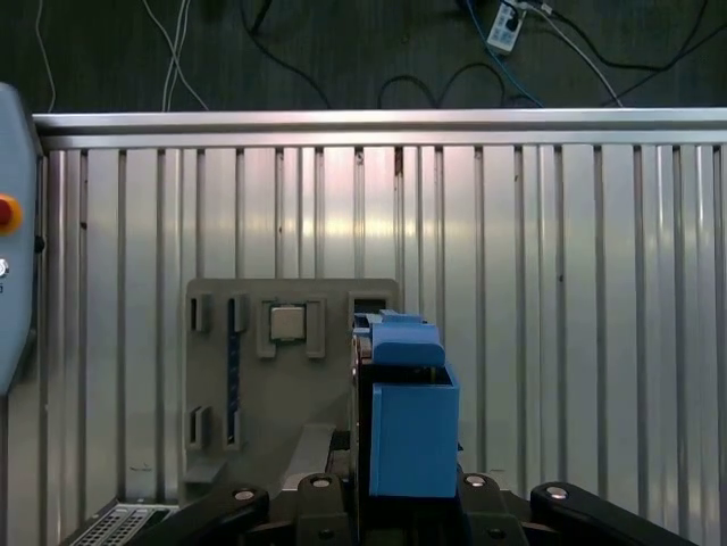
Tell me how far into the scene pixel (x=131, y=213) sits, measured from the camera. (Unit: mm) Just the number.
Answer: 454
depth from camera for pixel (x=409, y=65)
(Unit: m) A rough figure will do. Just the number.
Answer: 1.29
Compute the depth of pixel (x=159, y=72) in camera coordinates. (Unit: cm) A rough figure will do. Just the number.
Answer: 130
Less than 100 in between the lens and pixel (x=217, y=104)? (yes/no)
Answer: yes
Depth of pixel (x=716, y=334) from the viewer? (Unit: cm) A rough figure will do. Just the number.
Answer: 45
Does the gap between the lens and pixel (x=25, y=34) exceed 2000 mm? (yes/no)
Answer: no
